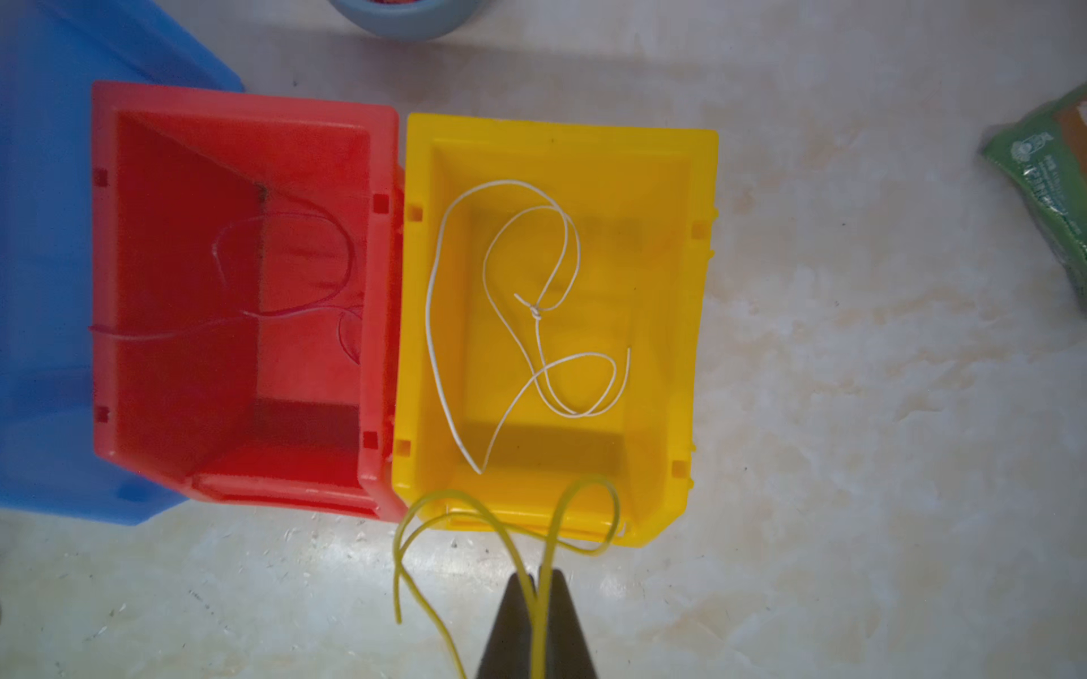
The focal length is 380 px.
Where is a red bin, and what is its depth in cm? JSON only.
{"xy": [251, 192], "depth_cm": 20.8}
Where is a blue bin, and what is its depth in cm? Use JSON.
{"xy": [96, 29], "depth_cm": 14.2}
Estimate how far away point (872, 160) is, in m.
0.218
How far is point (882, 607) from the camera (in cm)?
24.0
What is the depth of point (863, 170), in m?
0.218
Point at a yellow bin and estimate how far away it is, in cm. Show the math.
Position in the image: (628, 180)
Opposite edges: (401, 322), (697, 339)
Apparent span = √((697 − 401)² + (339 − 322)²) = 296 px
Real span ≈ 11.9 cm
Depth = focal length × real span / apparent span = 380 × 11.9 / 296 = 15.3 cm
